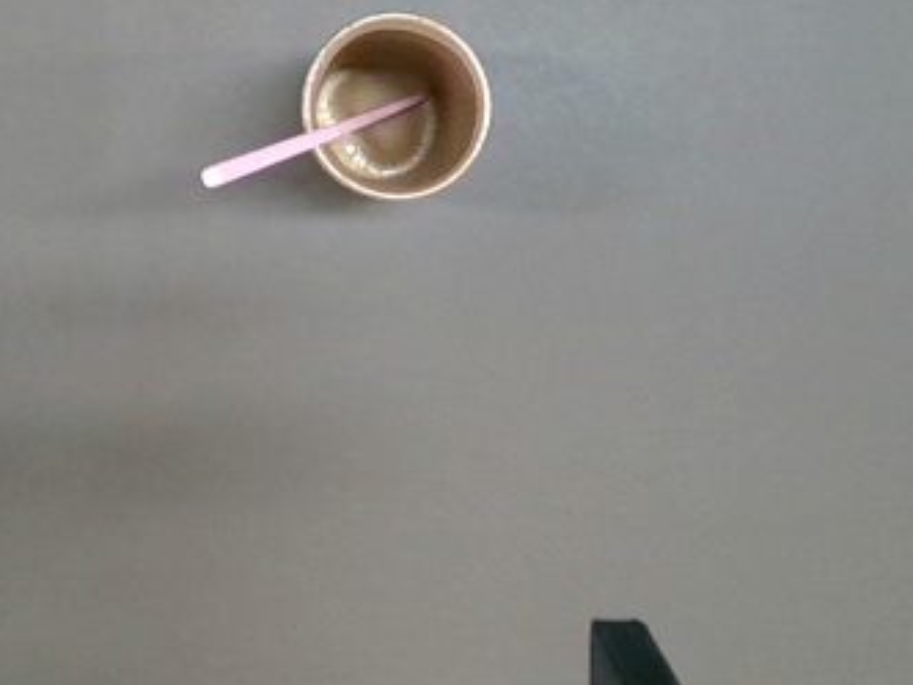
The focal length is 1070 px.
Input: Does pointing the jaws straight at the cup require an upward or a downward shift in the gripper camera image?
Output: Up
Input: Determine the axial distance between the fingertips and the cup.
Output: 383 mm
Input: Horizontal alignment with the cup requires moving which way, left or right?
Output: Right
